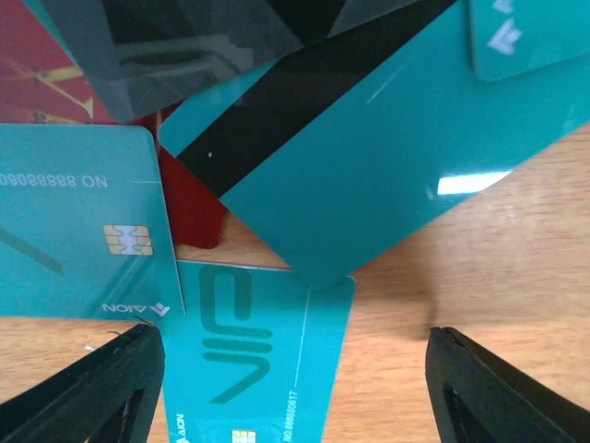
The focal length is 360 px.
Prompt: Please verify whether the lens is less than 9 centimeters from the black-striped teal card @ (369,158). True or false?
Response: true

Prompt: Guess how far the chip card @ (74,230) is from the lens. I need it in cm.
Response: approx. 8.6 centimeters

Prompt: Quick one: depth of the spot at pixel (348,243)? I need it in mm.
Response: approx. 85 millimeters

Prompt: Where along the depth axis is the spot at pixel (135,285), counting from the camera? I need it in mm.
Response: approx. 93 millimeters

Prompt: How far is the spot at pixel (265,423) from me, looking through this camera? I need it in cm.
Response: approx. 12.1 centimeters

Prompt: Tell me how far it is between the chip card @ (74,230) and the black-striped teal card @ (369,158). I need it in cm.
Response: approx. 7.1 centimeters

